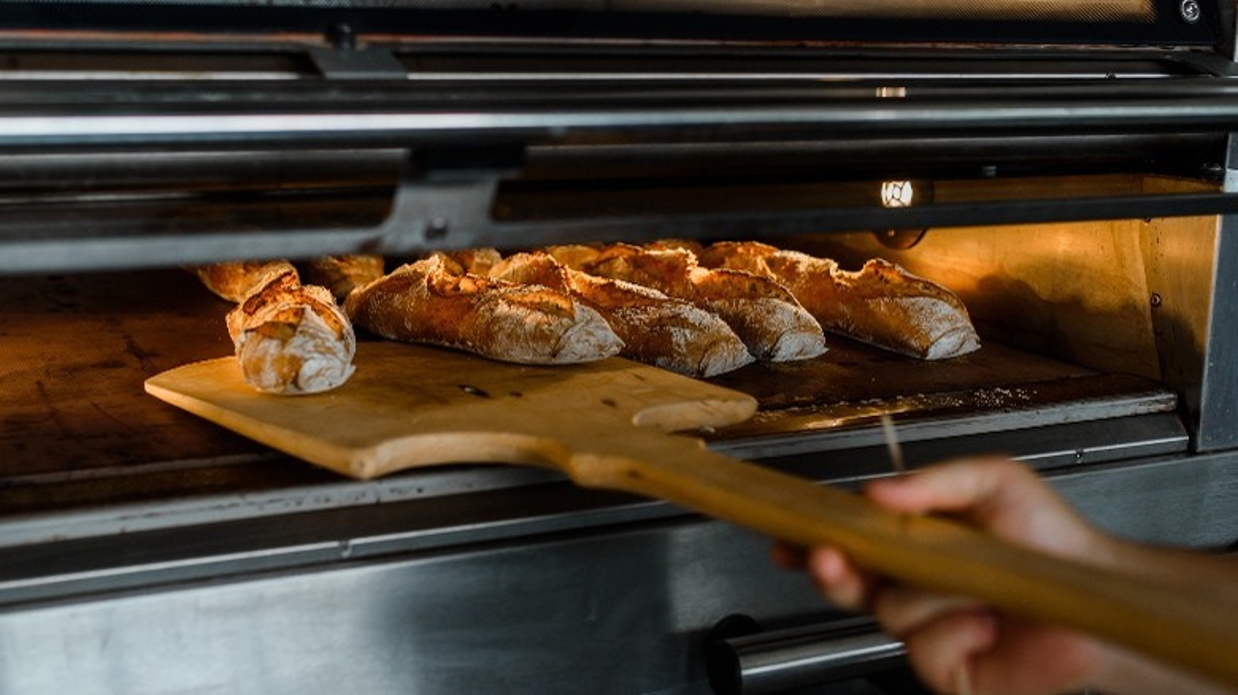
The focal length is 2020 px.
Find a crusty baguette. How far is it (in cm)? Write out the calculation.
Position in the image: (861, 299)
Edge pixels: (708, 248), (978, 340)
Size in pixels = √((978 - 708)² + (340 - 248)²) = 285 px
Physical size ≈ 25.0 cm
Distance from the camera = focal length × physical size / size in pixels = 2020 × 25.0 / 285 = 177.2 cm
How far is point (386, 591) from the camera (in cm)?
137.3
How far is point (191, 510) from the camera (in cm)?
136.5
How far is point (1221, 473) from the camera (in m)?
1.63
